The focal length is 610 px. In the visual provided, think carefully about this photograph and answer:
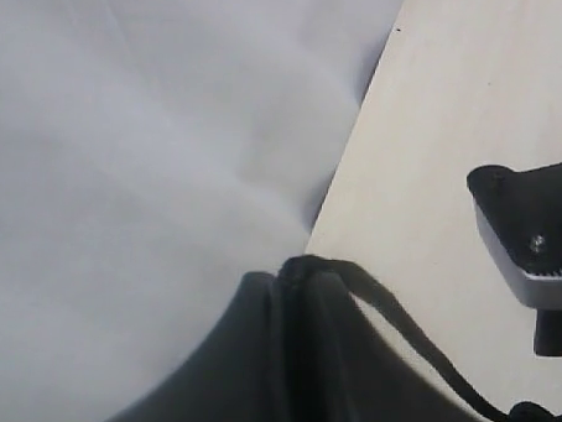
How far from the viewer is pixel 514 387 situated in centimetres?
46.9

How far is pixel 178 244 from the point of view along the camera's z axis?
584 mm

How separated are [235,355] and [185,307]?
1.705 ft

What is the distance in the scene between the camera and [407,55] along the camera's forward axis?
0.737m

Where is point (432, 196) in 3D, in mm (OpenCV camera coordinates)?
(152, -15, 606)

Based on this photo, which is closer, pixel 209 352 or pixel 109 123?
pixel 209 352

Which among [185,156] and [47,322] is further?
[185,156]

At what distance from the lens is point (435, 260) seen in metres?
0.568

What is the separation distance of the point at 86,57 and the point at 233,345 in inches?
18.99

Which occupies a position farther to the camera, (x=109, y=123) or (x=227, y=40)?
(x=227, y=40)

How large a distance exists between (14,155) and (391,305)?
0.354m

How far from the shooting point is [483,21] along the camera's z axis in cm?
67.9

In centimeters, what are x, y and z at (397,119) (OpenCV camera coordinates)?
(13.5, -10.6, 69.5)

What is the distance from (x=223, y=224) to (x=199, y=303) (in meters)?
0.081

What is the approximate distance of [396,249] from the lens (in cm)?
60.6

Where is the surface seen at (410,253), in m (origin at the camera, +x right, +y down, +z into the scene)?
(0.126, 0.041, 0.592)

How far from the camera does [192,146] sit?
0.592m

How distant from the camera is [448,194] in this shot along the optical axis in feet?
1.949

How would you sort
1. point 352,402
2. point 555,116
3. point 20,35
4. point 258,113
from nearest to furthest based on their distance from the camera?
1. point 352,402
2. point 20,35
3. point 555,116
4. point 258,113

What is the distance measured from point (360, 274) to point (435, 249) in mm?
85

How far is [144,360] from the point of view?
0.565m

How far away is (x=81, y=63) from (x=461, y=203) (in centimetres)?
36.6

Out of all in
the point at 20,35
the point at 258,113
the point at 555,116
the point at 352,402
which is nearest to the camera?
the point at 352,402
